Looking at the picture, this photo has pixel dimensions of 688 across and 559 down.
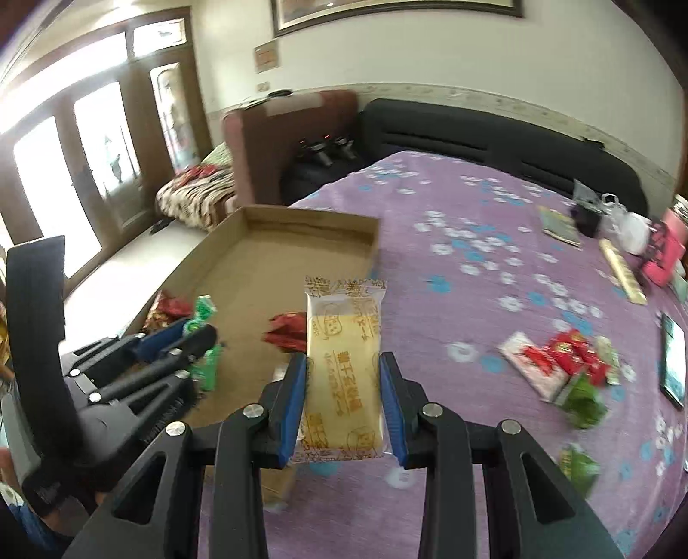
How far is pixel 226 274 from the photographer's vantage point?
0.300 meters

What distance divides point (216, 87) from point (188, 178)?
1338 mm

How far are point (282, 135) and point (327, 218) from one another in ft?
3.774

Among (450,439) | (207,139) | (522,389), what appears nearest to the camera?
(450,439)

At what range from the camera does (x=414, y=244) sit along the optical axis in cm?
33.2

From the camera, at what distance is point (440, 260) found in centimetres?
30.7

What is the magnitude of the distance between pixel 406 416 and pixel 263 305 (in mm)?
215

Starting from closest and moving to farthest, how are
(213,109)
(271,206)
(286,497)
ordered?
(286,497)
(271,206)
(213,109)

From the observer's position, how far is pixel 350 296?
0.134 meters

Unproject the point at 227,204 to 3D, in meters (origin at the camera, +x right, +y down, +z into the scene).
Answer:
(-0.702, -0.525, 1.433)

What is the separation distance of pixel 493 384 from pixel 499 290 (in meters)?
0.120

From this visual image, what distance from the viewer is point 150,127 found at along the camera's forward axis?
181.4 cm

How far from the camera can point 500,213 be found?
15.26 inches

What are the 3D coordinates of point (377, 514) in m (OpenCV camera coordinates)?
(0.022, 0.148, 0.127)

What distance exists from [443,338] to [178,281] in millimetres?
288

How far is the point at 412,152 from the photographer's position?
619 millimetres

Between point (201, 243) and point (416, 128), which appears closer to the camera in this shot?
point (201, 243)

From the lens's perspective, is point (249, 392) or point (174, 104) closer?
point (249, 392)

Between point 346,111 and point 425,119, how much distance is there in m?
0.549

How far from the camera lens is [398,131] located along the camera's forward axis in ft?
4.382

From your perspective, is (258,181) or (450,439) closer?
(450,439)

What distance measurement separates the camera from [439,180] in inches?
19.25

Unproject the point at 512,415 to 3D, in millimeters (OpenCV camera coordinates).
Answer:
(138, 102, 166)
